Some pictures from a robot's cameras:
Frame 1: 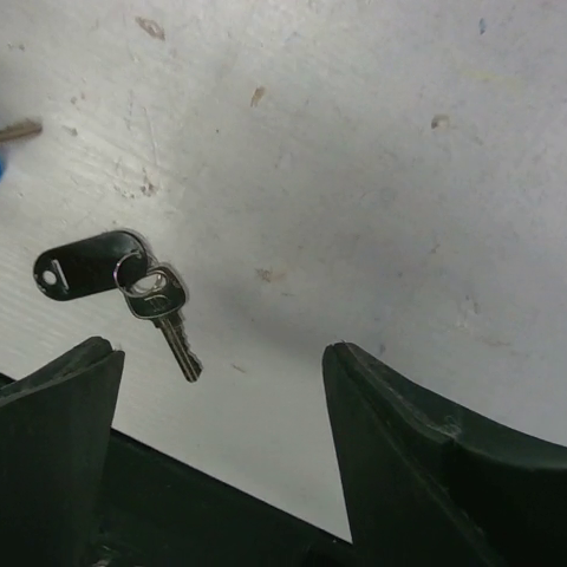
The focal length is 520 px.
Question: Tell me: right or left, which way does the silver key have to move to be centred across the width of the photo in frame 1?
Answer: right

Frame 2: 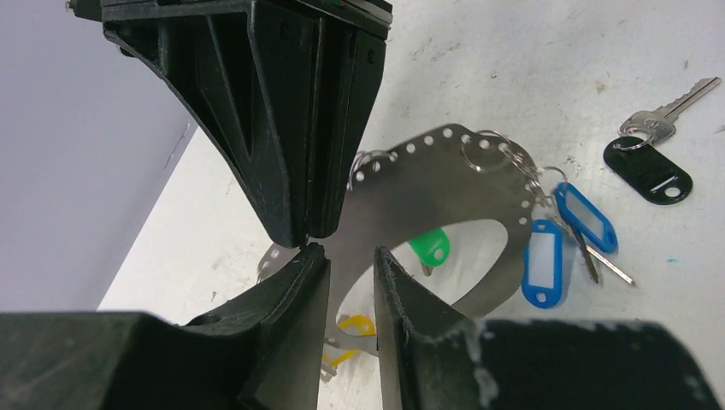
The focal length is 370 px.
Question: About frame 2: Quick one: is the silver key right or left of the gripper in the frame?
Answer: right

